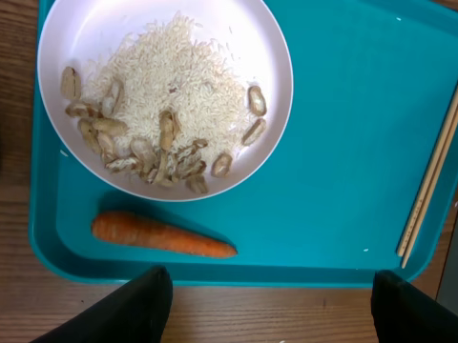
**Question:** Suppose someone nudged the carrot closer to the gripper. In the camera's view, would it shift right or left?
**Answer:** right

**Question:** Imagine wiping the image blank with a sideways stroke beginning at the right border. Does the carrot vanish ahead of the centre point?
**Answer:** no

